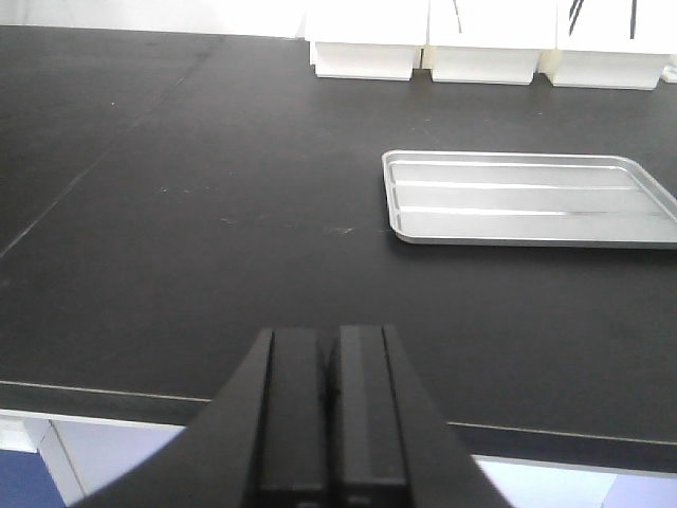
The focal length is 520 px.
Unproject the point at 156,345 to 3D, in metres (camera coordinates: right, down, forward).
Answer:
(-0.102, 0.065, 0.307)

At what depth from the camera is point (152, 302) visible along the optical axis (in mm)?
338

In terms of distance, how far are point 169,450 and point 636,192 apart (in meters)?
0.487

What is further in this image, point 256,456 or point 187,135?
point 187,135

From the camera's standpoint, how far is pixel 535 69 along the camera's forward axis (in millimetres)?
747

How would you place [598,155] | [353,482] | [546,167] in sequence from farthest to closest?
[598,155]
[546,167]
[353,482]

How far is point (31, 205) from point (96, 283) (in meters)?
0.131

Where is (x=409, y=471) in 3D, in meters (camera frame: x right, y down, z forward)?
(0.011, 0.032, 0.071)

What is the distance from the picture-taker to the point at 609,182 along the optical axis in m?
0.474

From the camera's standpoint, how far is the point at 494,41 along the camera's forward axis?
65.0cm

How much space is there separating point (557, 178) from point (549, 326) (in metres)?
0.199

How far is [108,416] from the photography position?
292 millimetres

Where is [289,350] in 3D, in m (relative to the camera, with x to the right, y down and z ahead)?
(-0.008, 0.024, 0.108)

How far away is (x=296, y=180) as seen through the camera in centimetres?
47.7

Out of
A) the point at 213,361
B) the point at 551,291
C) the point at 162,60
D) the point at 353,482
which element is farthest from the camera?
the point at 162,60

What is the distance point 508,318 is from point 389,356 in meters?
0.250

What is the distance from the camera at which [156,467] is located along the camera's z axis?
0.069m

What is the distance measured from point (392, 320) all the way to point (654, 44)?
58.3cm

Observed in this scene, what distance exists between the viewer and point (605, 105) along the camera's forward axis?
0.652 metres

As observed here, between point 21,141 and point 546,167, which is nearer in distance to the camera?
point 546,167

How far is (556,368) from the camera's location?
0.977 ft

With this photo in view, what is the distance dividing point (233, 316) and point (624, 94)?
61.9cm

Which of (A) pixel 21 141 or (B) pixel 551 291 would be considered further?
(A) pixel 21 141
